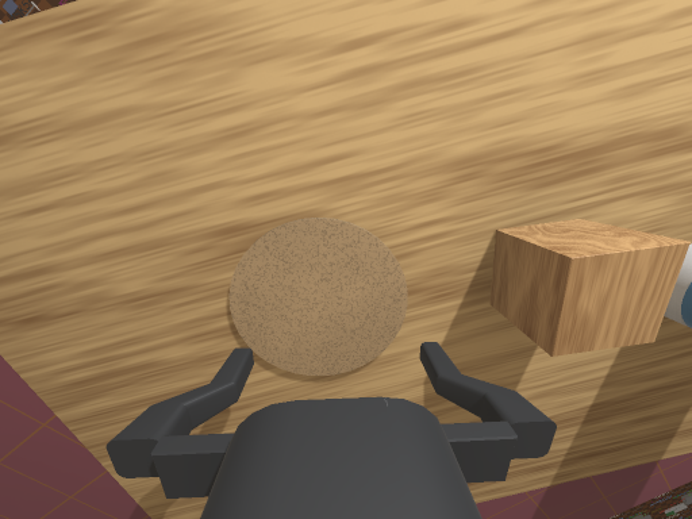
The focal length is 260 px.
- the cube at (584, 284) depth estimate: 105 mm
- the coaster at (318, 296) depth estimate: 149 mm
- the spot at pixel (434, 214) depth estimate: 141 mm
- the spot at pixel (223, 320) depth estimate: 155 mm
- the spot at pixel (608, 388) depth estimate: 195 mm
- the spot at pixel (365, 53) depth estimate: 114 mm
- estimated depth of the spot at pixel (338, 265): 143 mm
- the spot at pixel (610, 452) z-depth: 222 mm
